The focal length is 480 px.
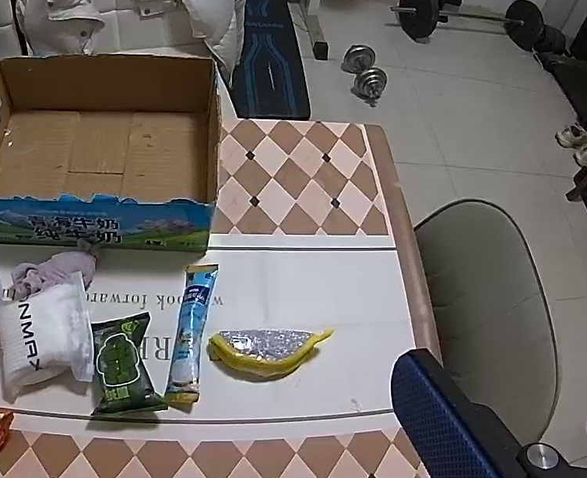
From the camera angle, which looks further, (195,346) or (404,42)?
(404,42)

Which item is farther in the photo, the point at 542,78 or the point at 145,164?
the point at 542,78

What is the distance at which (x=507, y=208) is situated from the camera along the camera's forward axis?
1787mm

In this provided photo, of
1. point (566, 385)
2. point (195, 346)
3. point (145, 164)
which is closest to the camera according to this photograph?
point (195, 346)

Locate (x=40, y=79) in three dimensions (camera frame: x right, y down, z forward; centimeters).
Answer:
(-36.5, -23.7, 60.5)

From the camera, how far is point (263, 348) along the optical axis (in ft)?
1.786

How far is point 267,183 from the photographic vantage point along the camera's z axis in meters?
0.685

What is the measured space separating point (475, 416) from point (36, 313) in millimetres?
482

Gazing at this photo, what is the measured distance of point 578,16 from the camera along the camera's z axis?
2.532 m

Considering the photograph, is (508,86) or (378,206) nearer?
(378,206)

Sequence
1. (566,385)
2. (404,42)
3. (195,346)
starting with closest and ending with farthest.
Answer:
(195,346), (566,385), (404,42)

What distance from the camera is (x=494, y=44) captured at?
249.4 cm

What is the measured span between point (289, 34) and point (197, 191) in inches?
53.79

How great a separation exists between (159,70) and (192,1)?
589mm

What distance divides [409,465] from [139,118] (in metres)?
0.612

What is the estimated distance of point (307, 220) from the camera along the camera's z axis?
667 mm

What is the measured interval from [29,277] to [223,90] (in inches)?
33.35

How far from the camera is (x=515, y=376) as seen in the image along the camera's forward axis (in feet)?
1.697

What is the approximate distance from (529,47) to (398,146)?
1472mm

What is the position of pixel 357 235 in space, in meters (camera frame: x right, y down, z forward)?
(0.091, -0.005, 0.672)

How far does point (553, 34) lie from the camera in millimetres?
2435

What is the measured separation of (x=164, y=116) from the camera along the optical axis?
2.281ft

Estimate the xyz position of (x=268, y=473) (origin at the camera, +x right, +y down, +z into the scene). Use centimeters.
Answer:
(-1.8, 25.7, 48.4)
